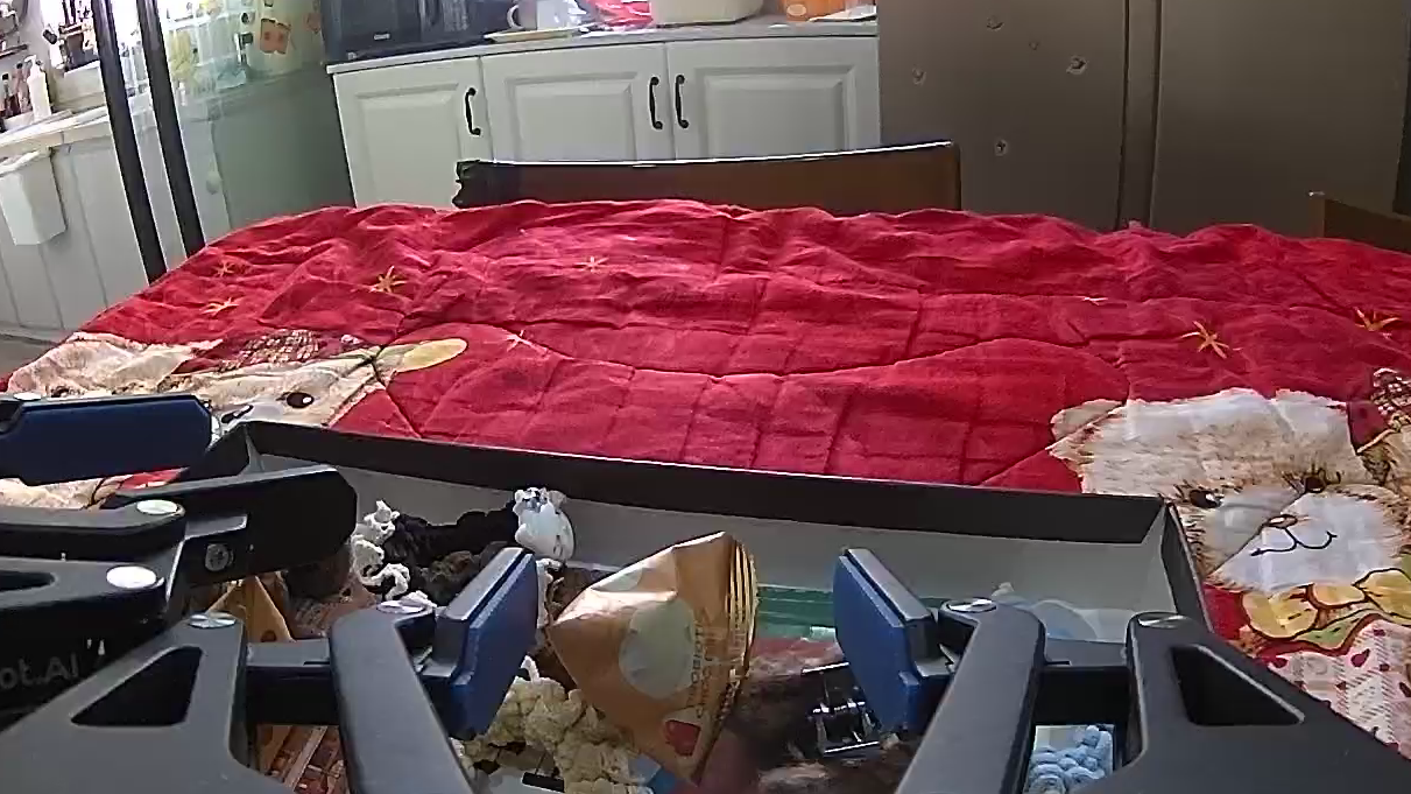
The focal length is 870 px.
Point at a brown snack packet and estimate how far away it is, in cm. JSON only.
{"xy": [657, 639], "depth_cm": 17.8}
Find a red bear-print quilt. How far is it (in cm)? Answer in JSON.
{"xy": [1395, 497], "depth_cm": 24.9}
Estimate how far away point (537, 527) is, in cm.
23.9
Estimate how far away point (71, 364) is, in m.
0.46
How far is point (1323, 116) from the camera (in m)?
1.06
